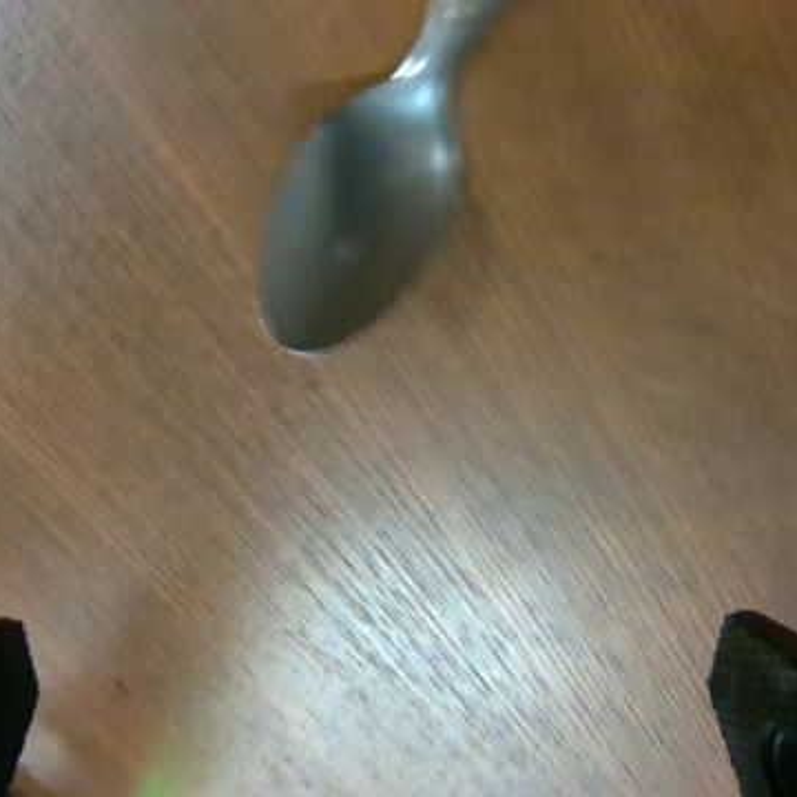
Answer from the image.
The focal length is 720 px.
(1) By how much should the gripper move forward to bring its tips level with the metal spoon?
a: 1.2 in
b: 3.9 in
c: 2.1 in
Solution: c
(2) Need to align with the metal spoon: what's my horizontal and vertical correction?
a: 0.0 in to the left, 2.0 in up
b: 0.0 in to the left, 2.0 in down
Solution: a
